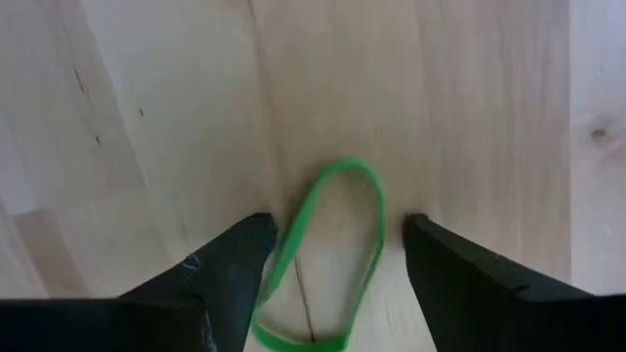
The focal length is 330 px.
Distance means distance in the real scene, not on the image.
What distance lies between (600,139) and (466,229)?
4.7 cm

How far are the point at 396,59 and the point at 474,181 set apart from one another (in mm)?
44

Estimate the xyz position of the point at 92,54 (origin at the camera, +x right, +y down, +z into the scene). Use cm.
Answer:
(-5.8, -3.2, 8.5)

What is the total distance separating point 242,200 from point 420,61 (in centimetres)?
6.4

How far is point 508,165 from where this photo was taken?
98 mm

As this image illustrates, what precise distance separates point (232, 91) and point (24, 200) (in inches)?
2.77

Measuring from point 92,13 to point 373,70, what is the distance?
0.245 ft

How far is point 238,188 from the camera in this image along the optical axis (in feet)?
0.32

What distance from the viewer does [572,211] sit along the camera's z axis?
103 mm

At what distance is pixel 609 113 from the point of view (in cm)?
9.5

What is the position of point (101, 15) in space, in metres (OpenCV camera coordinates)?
(-0.054, -0.041, 0.082)

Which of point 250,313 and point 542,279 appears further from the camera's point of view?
point 250,313

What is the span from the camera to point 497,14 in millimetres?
87

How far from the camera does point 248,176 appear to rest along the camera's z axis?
0.313ft

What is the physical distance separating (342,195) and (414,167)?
0.02 metres

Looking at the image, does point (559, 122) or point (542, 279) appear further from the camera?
point (559, 122)

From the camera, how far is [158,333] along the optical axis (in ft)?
0.14

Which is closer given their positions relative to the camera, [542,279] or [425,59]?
[542,279]

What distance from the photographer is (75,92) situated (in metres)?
0.09

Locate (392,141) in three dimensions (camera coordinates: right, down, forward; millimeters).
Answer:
(23, -10, 95)

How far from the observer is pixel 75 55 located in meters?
0.08
